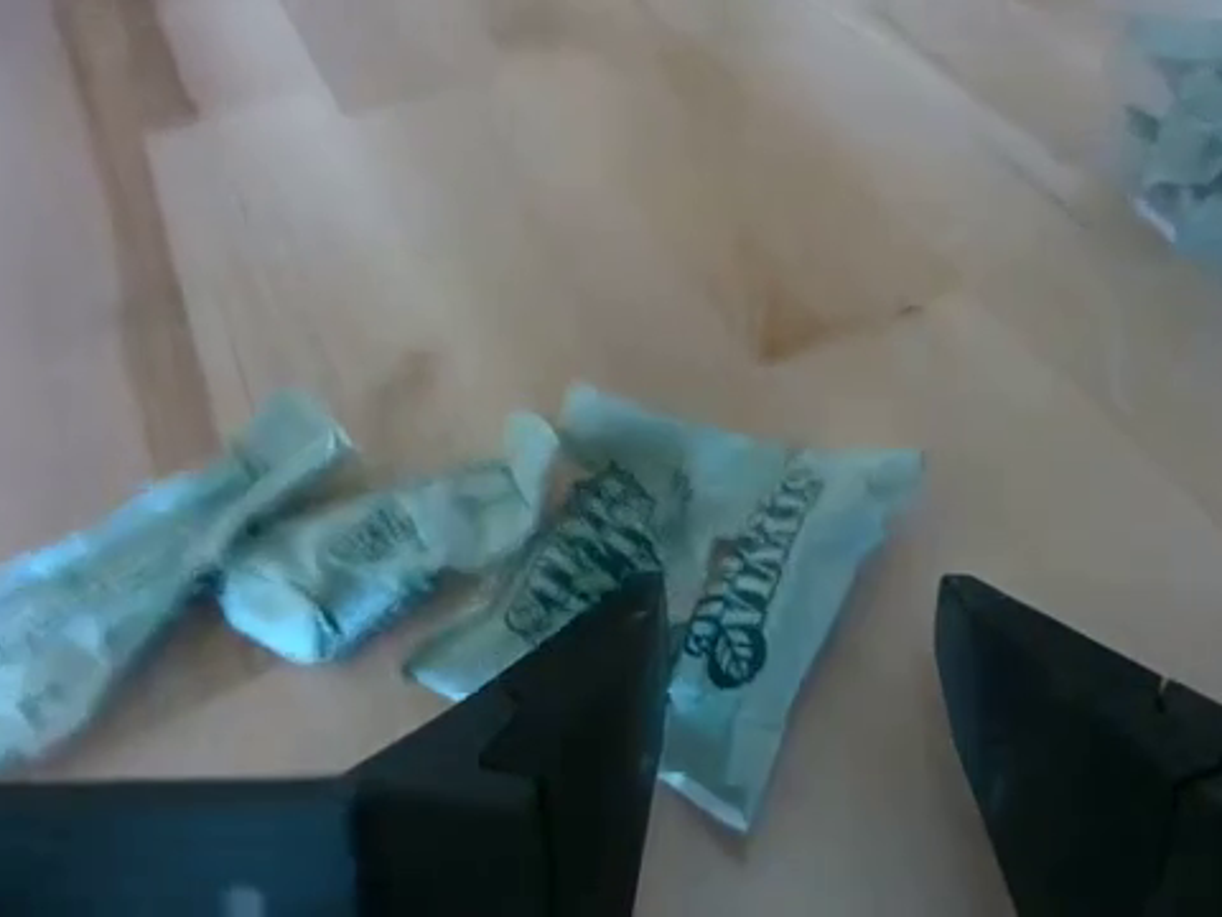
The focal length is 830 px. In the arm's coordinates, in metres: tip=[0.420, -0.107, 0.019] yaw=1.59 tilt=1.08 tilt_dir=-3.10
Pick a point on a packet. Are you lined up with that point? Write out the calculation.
Packet: at (29, 640)
Spot straight below the gripper: (807, 610)
Error right in the image: about -0.105 m
Error up in the image: about -0.003 m
Image right, in the arm's axes = (cos(yaw), sin(yaw)) = (cos(1.59), sin(1.59)) = (-0.019, 1.000)
Image up, in the arm's axes = (-sin(yaw), cos(yaw)) = (-1.000, -0.019)
Move = error right * image right + error up * image up = -0.105 * (-0.019, 1.000) + (-0.003) * (-1.000, -0.019) = (0.005, -0.105) m
Target = tip + move = (0.420, -0.107) + (0.005, -0.105) = (0.425, -0.212) m
Length of the move = sqrt(0.005^2 + (-0.105)^2) = 0.105 m
Lined up (within 0.02 m)? 0.105 >= 0.02, so no
